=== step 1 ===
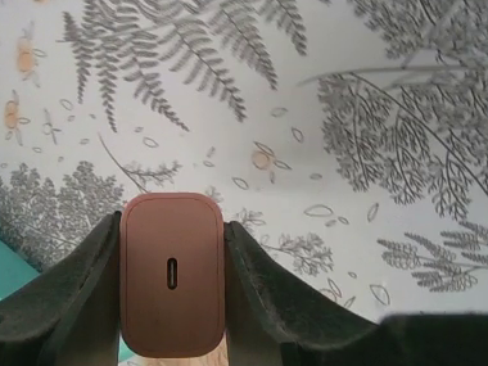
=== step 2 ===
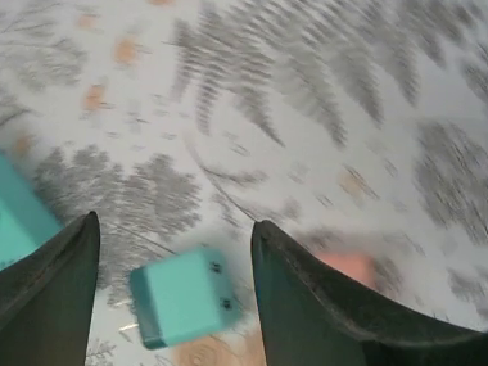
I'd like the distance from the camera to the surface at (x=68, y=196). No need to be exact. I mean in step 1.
The surface at (x=68, y=196) sits about 11 inches away.
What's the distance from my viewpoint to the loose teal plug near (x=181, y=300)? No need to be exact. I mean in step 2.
Roughly 9 inches from the viewpoint.
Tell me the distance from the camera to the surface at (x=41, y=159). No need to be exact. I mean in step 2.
Close to 12 inches.
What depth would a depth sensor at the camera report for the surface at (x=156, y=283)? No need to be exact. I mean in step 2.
Approximately 10 inches.
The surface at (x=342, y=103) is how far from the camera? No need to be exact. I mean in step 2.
I'd say 10 inches.
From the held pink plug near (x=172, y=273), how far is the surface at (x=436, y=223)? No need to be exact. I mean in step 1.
Roughly 4 inches.
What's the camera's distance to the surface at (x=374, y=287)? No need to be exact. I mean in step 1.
Depth: 8 inches.
